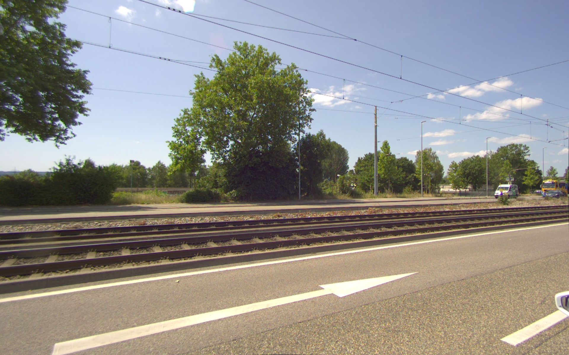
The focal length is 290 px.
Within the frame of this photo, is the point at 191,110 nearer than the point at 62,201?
No

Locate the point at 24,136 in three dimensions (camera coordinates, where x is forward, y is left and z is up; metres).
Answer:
(23.49, 21.13, 3.35)

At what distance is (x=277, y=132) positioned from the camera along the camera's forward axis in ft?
88.2

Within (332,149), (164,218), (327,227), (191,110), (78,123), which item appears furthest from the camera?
(332,149)

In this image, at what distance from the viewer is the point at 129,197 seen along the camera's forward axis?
74.1 ft

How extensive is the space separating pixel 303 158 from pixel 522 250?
28621 millimetres

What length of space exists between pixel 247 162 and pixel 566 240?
2303cm

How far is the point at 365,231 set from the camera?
8936 mm

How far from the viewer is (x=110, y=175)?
22265 millimetres

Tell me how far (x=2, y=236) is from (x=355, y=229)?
1046 centimetres

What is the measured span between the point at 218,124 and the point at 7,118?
50.4 feet

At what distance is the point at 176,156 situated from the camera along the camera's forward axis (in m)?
24.4

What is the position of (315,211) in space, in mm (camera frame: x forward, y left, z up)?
(14864, -1444, -1586)

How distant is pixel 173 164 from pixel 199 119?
4.76 m

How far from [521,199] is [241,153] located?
29001mm

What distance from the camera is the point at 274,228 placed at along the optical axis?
31.9 ft

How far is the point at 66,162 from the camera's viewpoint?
69.1 ft

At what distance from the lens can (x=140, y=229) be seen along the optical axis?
8.52 m

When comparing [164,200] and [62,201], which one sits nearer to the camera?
[62,201]

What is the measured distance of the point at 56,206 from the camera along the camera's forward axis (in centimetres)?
1752

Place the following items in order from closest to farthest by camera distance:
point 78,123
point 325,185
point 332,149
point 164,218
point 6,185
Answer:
point 164,218 → point 6,185 → point 78,123 → point 332,149 → point 325,185

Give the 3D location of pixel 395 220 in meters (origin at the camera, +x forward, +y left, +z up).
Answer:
(11.84, -4.42, -1.60)

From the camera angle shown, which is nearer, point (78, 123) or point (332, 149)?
point (78, 123)
